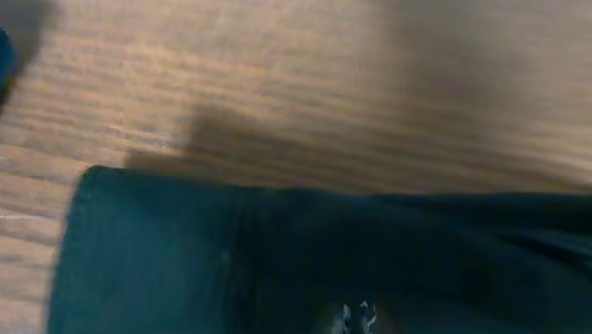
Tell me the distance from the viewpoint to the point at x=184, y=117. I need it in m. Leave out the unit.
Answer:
0.180
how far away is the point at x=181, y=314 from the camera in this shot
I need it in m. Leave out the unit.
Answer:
0.164
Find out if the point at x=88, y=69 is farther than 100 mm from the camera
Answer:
yes
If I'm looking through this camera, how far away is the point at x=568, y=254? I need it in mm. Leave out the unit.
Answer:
157
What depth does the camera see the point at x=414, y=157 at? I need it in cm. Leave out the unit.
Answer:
17.0
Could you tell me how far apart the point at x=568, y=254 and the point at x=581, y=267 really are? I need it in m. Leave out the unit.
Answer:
0.007
